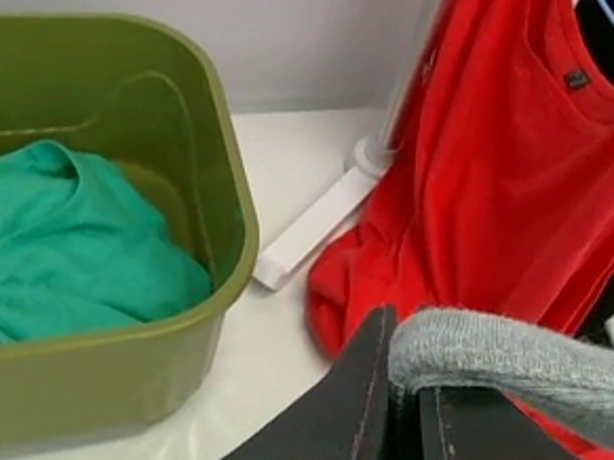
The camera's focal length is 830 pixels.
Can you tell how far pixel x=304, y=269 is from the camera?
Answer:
0.712m.
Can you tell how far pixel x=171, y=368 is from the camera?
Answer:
0.527m.
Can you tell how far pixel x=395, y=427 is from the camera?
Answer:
0.107m.
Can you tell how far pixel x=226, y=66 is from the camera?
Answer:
0.817m.
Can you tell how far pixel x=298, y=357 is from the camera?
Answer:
0.660m.
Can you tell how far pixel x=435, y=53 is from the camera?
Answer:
0.671m.
